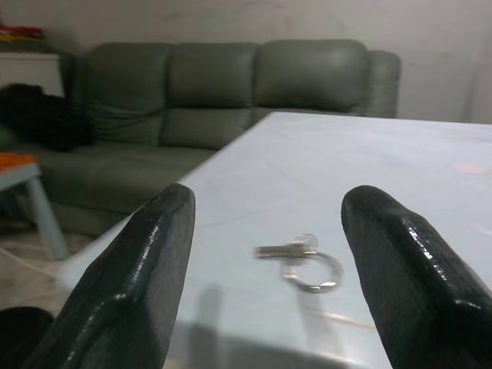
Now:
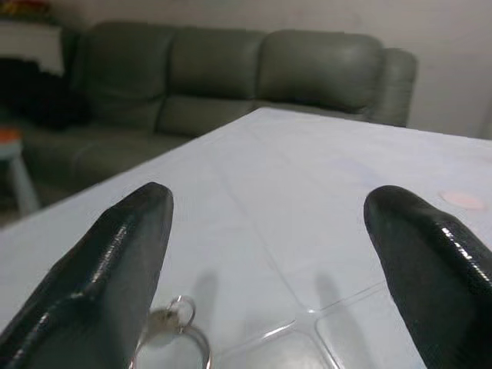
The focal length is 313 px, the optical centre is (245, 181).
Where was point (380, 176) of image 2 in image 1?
[399, 157]
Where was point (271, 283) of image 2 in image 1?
hidden
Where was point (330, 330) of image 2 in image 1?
hidden
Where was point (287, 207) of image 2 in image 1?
[339, 184]
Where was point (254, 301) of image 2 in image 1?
hidden
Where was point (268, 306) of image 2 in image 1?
hidden
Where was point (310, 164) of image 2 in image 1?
[339, 153]
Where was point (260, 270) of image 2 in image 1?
hidden
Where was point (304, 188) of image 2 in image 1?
[345, 170]
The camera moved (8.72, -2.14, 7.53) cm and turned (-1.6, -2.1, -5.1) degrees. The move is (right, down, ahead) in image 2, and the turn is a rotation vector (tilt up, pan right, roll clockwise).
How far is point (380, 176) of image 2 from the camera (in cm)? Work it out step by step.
Same point in image 1: (399, 157)
Lens distortion: small
With the camera's turn undone = (399, 157) rotated by (1.6, 2.1, 5.1) degrees = (416, 162)
Parallax in x = 416 - 380 = 36 px
Pixels from centre = 416 - 245 = 171 px
Depth = (focal length * move right - pixels from centre * move ahead) / parallax = (313 * 8.72 - 171 * 7.53) / 36 = (2729.36 - 1287.63) / 36 = 1441.73 / 36 = 40.0 cm
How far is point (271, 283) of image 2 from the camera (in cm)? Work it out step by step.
Same point in image 1: hidden, so can't triangulate
Depth: about 19.9 cm
